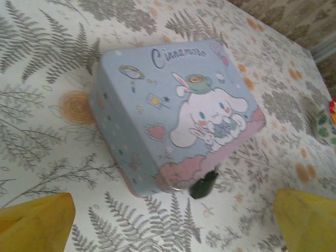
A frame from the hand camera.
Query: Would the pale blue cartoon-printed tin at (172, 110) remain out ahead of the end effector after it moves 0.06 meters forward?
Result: Yep.
